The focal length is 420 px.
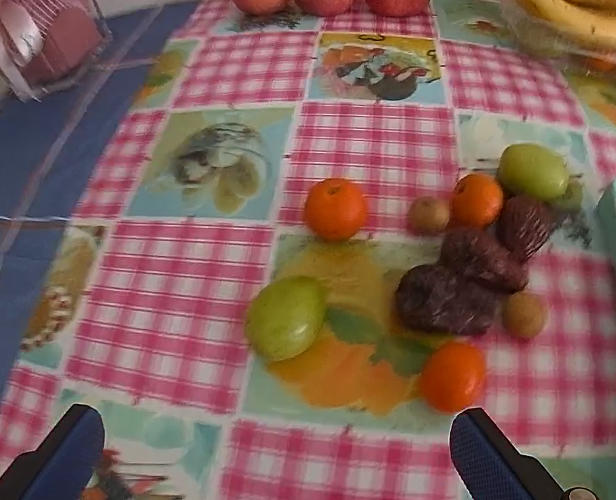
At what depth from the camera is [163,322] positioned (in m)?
0.243

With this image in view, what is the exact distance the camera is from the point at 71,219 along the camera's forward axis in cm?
29.9

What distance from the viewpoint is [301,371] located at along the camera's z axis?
0.220 meters

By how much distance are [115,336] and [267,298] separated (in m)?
0.111

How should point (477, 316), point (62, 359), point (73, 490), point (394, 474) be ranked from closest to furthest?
point (73, 490), point (394, 474), point (477, 316), point (62, 359)

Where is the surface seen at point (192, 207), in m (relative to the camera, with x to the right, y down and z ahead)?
(-0.082, -0.031, 0.288)

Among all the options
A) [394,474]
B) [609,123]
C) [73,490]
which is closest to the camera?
[73,490]

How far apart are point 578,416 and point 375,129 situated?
0.242 metres

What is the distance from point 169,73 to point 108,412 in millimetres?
327

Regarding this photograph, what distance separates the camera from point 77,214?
0.301 m

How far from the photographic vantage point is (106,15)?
51.5 cm

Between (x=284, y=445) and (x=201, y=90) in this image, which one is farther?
(x=201, y=90)

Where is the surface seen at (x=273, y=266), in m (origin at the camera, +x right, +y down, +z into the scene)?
(-0.021, 0.010, 0.256)

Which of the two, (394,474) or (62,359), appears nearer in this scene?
(394,474)

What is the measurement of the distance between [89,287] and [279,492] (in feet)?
0.612

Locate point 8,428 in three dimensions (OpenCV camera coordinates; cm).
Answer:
(-20.1, 11.7, 20.8)

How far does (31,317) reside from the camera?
10.02 inches

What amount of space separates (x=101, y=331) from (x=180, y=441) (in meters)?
0.093

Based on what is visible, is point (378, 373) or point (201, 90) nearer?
point (378, 373)

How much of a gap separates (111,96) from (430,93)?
314 mm

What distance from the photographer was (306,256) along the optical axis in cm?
25.7

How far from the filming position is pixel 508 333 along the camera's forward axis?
8.60 inches

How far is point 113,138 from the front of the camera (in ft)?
1.134
